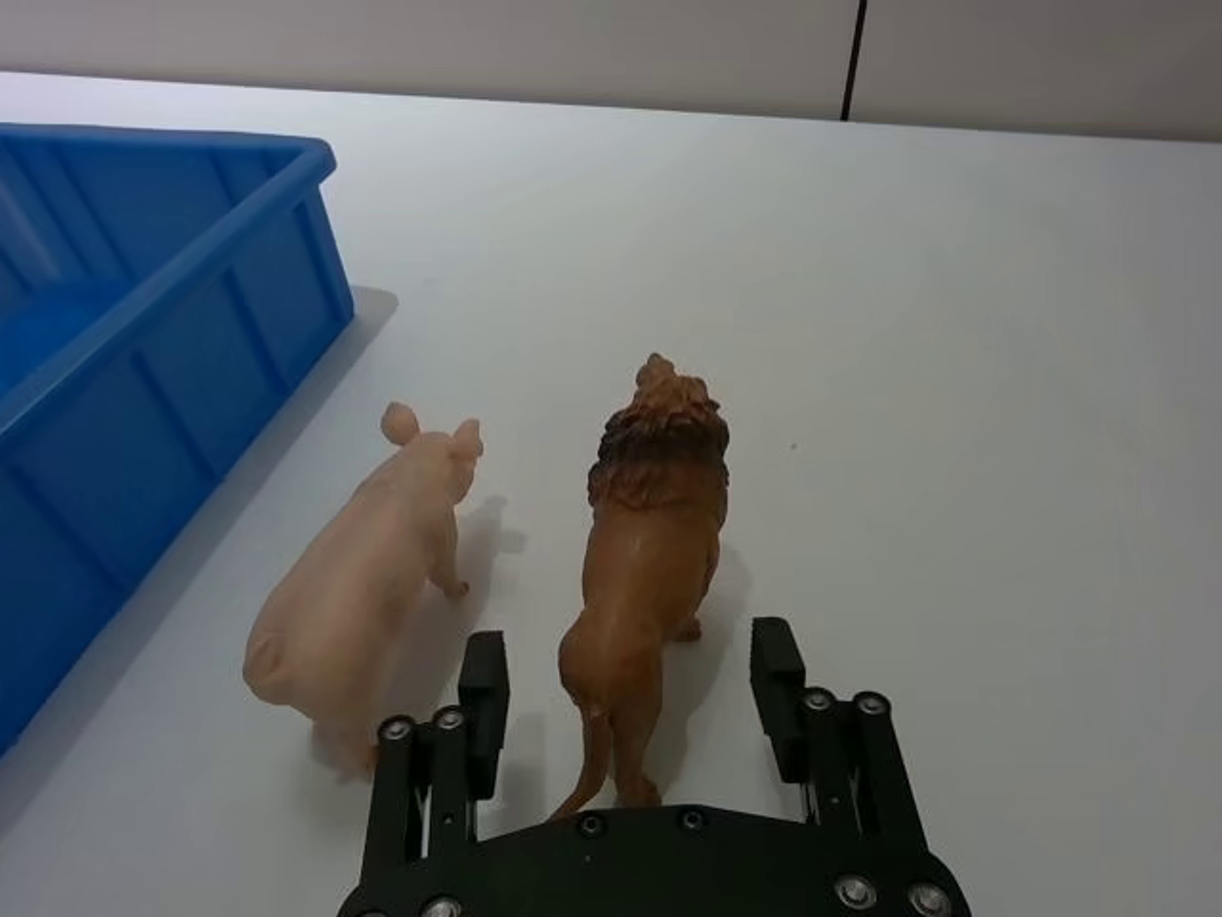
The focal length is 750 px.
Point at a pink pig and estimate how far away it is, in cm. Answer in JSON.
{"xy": [325, 640], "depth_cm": 16.1}
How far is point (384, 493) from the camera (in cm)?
19.0
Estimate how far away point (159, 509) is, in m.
0.232
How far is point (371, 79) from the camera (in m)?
0.518
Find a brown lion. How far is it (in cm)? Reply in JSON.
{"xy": [659, 478], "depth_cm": 16.7}
